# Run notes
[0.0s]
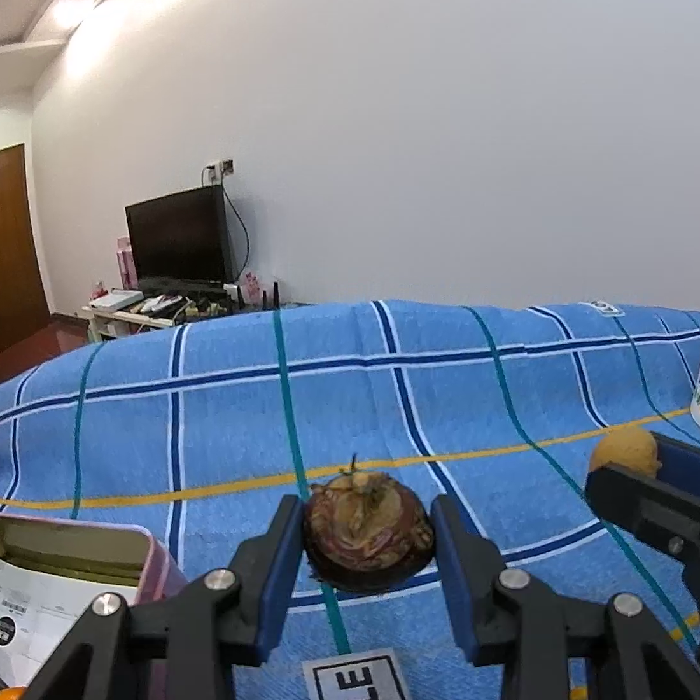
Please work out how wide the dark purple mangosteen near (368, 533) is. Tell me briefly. Roughly 3.7 cm.
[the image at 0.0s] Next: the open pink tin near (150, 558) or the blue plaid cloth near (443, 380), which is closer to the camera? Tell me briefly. The open pink tin is in front.
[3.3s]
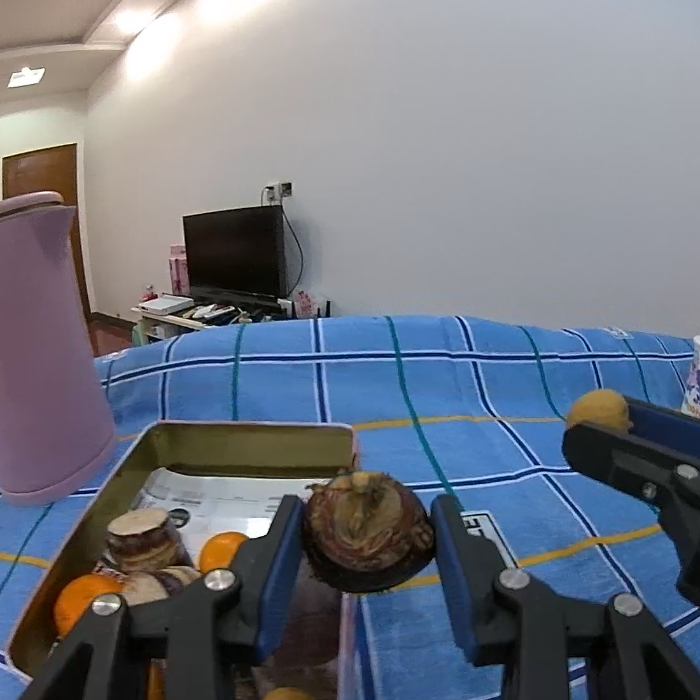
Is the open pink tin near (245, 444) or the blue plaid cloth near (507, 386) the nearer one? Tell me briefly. the open pink tin
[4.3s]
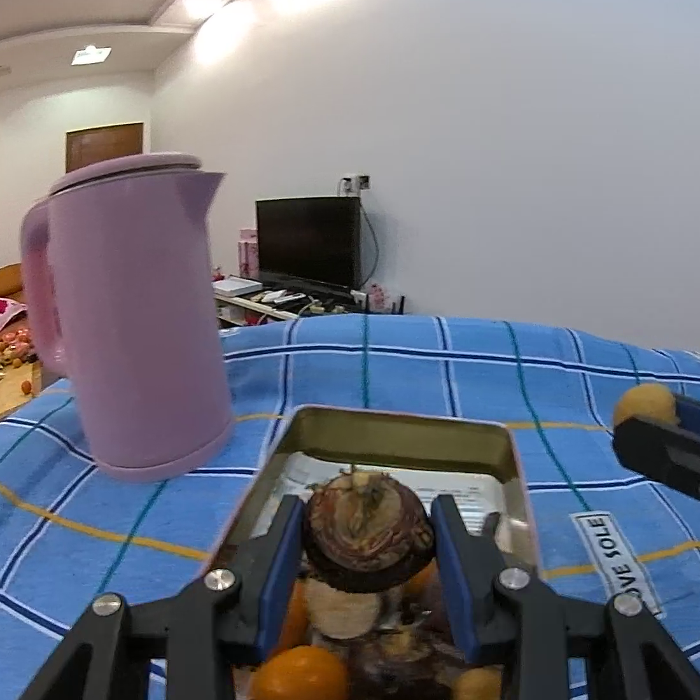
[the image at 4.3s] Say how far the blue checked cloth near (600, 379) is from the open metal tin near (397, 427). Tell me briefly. Best guess: 25.7 cm.
